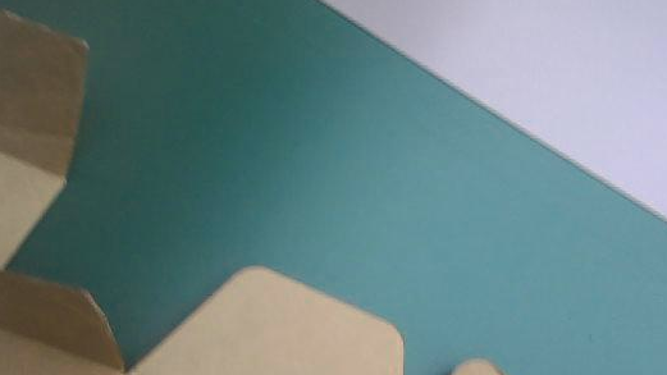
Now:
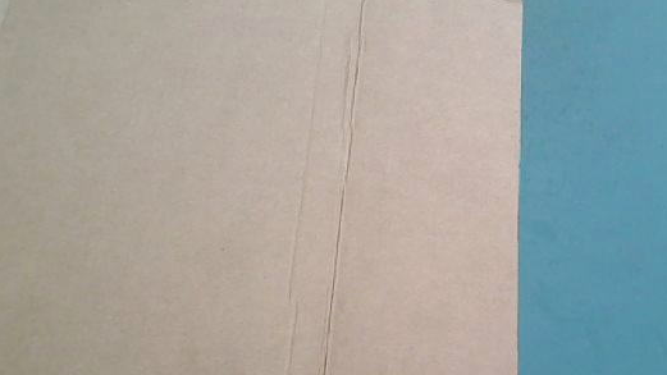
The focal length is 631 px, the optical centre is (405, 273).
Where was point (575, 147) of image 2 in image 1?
out of view
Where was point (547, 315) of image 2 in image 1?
out of view
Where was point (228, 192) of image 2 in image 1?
out of view
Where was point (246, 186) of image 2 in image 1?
out of view
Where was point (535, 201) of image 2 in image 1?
out of view
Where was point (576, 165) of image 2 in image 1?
out of view
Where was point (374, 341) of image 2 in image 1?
out of view
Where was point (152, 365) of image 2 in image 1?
out of view
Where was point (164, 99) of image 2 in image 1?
out of view
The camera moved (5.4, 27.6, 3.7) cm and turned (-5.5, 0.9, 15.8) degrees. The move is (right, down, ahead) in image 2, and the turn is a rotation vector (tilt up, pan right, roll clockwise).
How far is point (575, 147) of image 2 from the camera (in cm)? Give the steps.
In image 1: out of view, so can't triangulate
Estimated depth ≈ 37.5 cm
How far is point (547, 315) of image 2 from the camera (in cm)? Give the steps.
In image 1: out of view, so can't triangulate
Estimated depth ≈ 33.8 cm
